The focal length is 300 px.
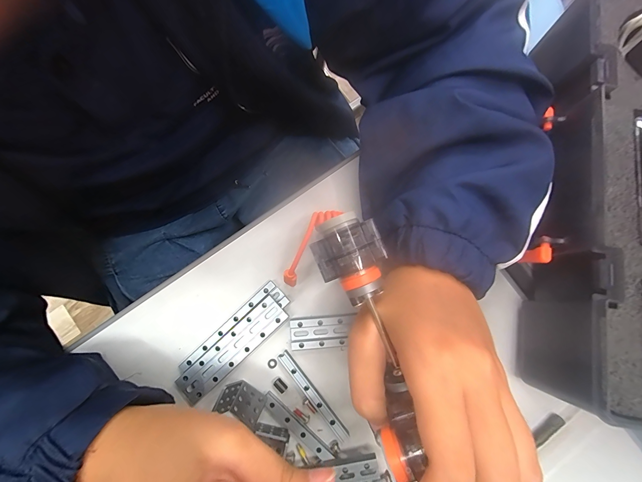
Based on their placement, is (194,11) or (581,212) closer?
(194,11)

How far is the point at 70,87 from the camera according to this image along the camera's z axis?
189 mm

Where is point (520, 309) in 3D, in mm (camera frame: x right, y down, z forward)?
(162, 56, 243)

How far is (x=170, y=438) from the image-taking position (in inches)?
5.51

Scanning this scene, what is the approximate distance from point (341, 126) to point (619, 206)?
1.067ft

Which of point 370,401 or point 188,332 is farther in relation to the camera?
point 188,332

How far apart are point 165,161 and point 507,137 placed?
0.286 metres

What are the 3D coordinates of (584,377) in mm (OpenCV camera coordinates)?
(155, 81, 176)

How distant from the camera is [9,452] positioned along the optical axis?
14.7 centimetres

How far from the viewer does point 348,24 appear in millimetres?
230

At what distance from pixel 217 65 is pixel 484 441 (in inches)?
9.90

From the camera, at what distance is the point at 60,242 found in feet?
0.915

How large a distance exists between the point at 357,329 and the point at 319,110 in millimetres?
255

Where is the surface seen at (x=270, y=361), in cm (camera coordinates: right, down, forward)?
(-4.1, 9.7, 24.0)

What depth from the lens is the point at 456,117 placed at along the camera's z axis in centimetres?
18.8

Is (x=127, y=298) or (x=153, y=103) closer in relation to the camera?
(x=153, y=103)

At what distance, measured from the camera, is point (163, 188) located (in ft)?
1.057

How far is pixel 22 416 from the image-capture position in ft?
0.523

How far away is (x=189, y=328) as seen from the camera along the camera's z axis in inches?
9.56

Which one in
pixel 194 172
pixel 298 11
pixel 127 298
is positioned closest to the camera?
pixel 298 11

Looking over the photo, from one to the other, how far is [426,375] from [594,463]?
22.6 centimetres

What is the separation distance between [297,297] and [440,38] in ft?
0.712

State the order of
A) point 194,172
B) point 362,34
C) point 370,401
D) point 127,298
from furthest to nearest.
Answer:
point 127,298 > point 194,172 > point 362,34 > point 370,401
